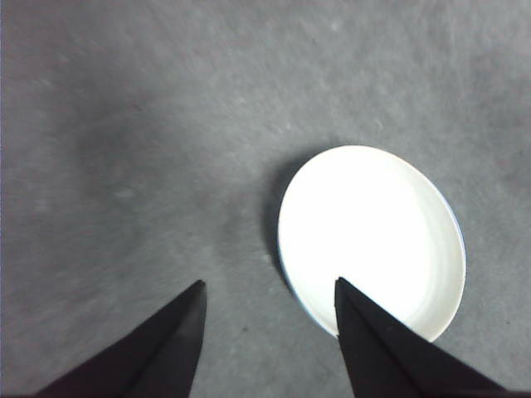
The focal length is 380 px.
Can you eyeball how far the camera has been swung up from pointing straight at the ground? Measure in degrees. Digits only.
22
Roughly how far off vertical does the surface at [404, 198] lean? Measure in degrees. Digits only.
68
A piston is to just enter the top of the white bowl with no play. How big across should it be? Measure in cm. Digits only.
18.5
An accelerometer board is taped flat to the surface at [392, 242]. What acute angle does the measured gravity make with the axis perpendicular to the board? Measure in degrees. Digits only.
1
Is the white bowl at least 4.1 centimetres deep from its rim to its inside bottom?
No.
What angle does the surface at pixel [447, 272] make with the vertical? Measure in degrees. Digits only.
47
